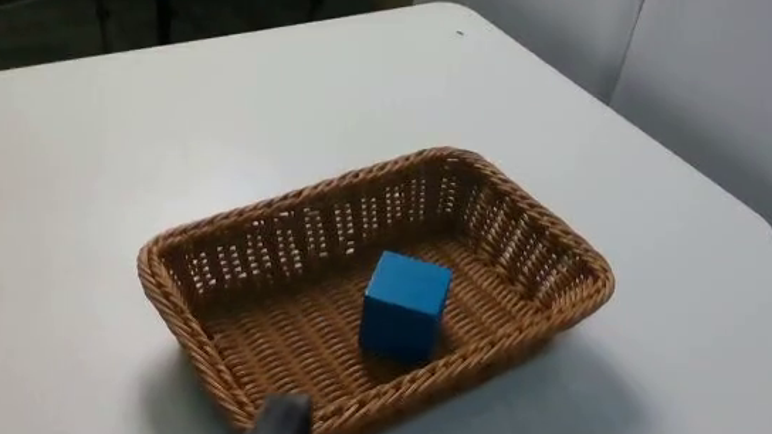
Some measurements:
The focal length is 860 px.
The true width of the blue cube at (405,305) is 5 centimetres.
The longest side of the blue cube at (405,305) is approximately 7 centimetres.
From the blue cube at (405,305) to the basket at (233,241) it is 14 centimetres.
